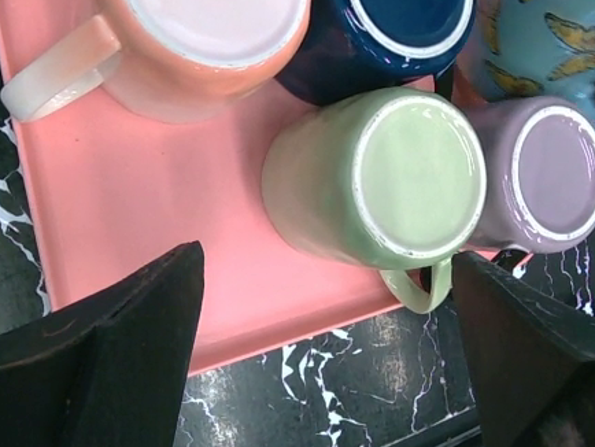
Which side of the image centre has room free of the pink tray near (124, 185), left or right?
right
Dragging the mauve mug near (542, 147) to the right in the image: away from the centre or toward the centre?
away from the centre
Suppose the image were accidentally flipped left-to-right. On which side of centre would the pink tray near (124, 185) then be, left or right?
right
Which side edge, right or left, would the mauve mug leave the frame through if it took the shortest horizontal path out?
right
